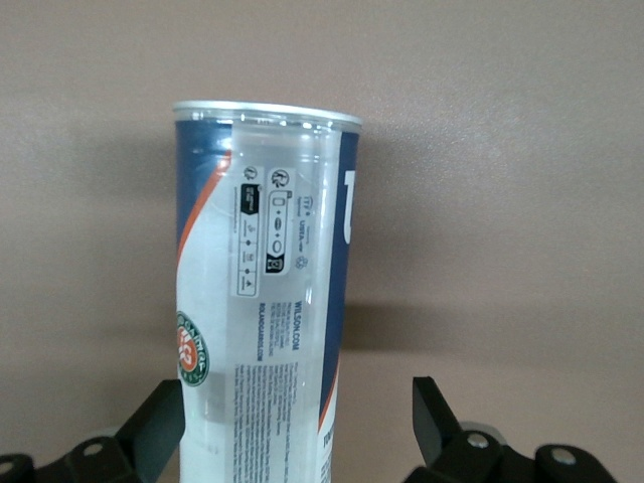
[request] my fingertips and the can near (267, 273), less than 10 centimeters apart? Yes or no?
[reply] Yes.
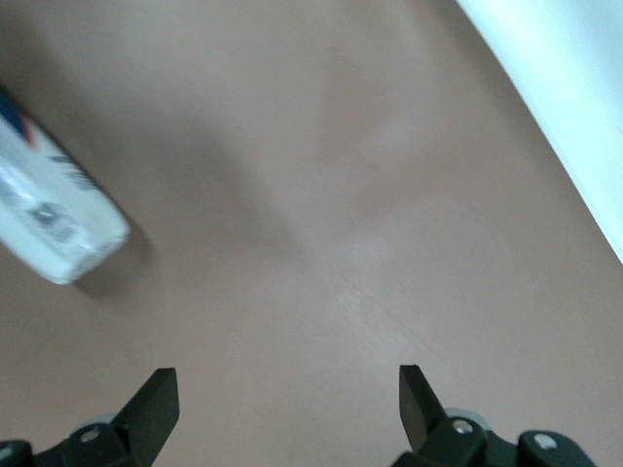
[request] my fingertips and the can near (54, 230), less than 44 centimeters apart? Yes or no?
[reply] Yes.
